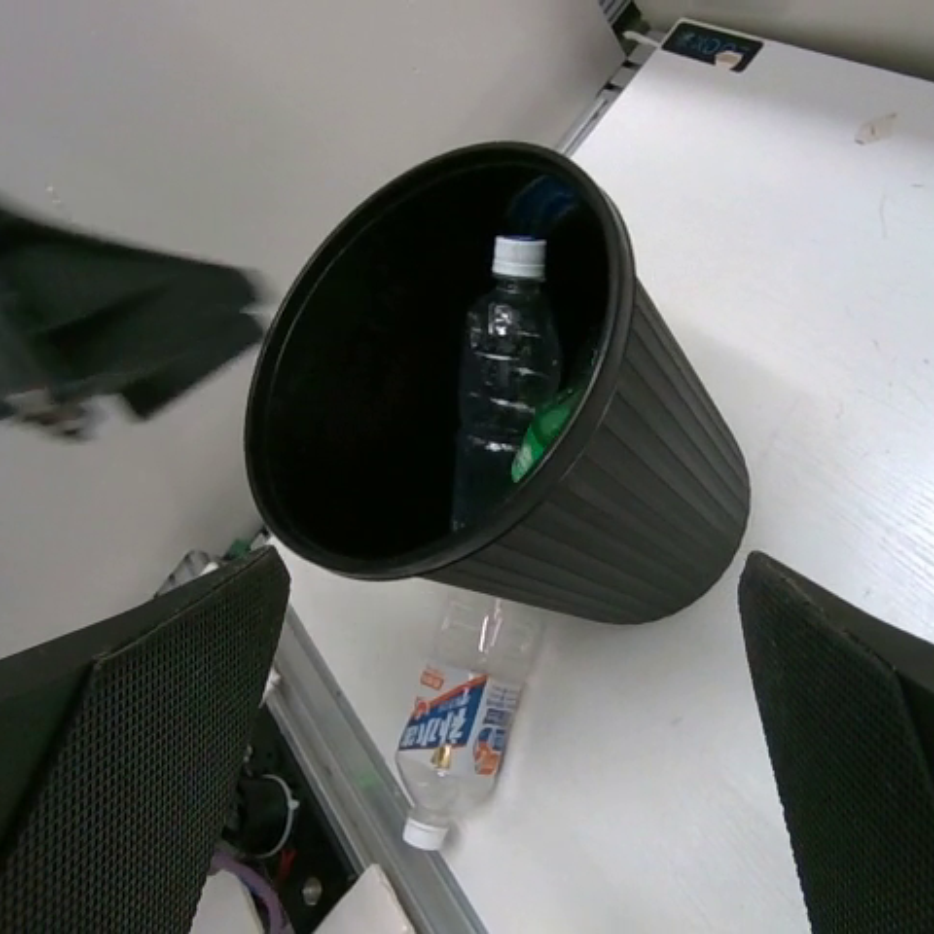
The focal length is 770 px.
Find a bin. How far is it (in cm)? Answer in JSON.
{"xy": [623, 526], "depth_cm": 40.0}
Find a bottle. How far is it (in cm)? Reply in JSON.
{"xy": [454, 740], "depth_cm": 54.3}
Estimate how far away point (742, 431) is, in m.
0.569
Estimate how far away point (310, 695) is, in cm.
70.6
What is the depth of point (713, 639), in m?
0.527
